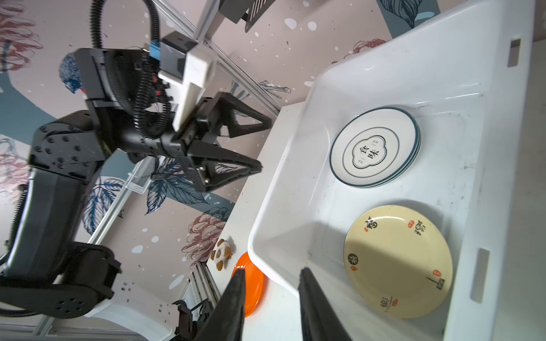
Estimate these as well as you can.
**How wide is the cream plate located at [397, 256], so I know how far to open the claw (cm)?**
Roughly 14.6 cm.

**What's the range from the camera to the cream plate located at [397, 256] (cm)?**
Roughly 29.9 cm.

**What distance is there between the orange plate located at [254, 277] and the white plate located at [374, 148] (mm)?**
Roughly 427 mm.

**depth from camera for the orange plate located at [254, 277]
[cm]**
Roughly 51.9 cm.

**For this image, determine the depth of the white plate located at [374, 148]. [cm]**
Roughly 40.7 cm.

